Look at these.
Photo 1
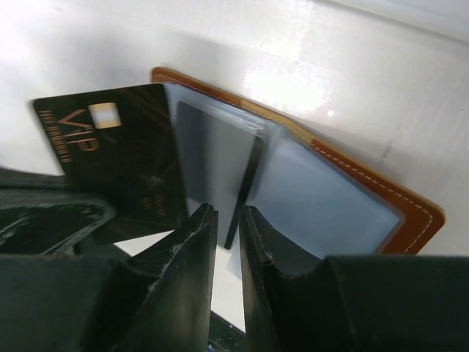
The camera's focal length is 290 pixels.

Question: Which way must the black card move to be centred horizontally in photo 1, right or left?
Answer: right

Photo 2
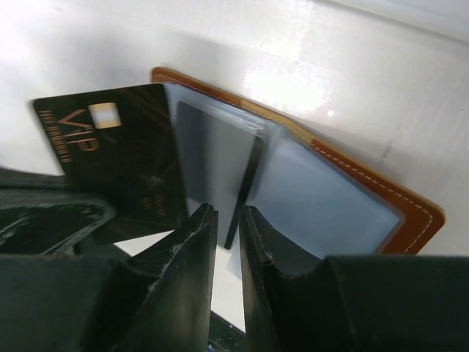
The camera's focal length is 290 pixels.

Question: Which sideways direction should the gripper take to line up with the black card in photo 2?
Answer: left

